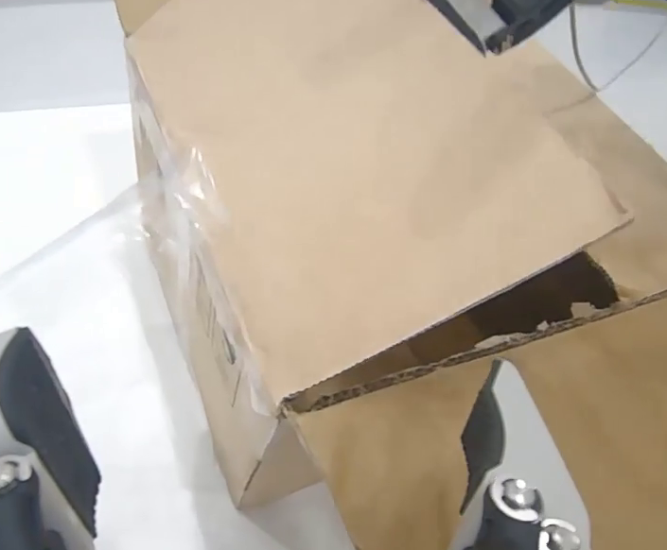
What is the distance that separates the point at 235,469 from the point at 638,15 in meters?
4.130

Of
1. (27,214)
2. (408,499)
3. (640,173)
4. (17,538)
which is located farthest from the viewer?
(27,214)

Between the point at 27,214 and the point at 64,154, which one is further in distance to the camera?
the point at 64,154

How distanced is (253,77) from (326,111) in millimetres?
43

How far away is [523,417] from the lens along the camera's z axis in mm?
108

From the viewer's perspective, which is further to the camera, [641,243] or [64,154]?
[64,154]

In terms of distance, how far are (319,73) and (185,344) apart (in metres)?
0.189

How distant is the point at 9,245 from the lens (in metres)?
0.334

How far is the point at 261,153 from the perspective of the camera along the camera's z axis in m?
0.197

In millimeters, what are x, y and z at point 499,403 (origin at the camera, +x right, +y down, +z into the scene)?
(39, 31, 111)

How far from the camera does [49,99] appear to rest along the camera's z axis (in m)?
1.414

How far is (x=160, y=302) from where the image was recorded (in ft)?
1.108

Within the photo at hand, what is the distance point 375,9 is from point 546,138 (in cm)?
9.3

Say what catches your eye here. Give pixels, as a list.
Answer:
- glossy clear tape strip [182,220]

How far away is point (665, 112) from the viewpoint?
249.0 centimetres

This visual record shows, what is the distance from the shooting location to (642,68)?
9.106ft

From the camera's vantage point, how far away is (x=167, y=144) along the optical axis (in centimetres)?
21.0

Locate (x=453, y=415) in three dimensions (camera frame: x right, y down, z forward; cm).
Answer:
(4.0, 4.7, 15.2)
